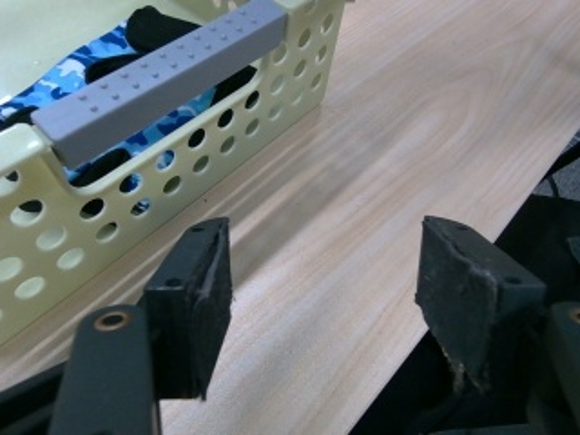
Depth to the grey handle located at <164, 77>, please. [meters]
0.103 m
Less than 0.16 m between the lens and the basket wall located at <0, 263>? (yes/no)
yes
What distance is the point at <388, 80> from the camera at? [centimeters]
23.5 cm
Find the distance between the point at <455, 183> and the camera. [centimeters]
19.5 cm
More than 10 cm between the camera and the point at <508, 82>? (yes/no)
yes
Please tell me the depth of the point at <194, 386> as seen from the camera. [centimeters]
7.3 cm
